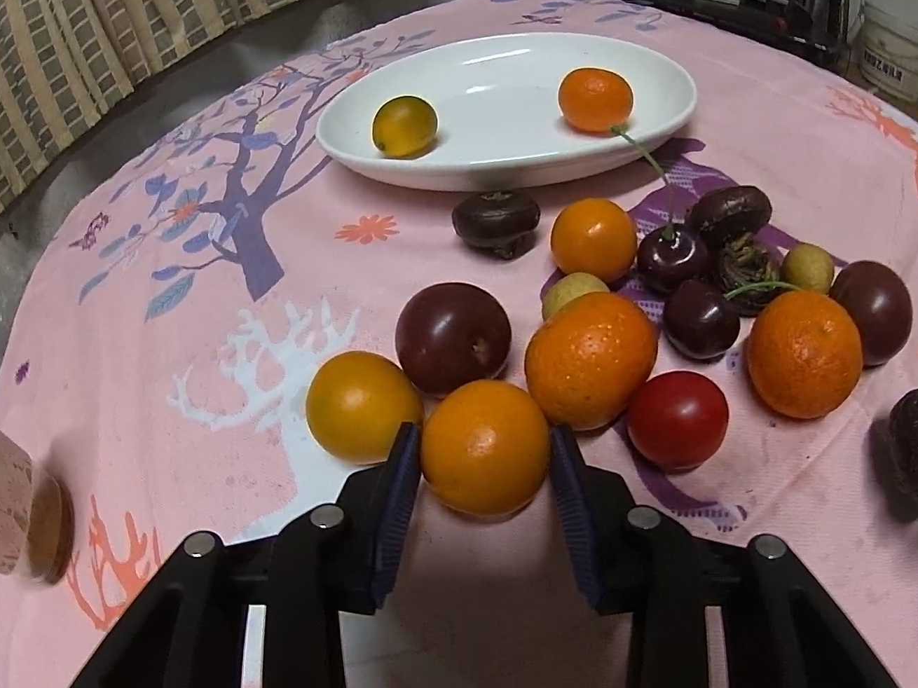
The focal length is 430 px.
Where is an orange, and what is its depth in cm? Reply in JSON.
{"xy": [483, 446], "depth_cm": 10.6}
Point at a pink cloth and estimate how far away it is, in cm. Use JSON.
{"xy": [188, 301], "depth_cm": 21.2}
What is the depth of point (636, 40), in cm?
35.4
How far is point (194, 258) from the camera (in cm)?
23.9
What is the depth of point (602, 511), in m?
0.08
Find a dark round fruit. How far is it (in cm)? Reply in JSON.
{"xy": [453, 329], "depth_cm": 13.1}
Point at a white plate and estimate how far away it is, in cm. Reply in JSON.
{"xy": [491, 89], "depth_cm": 30.7}
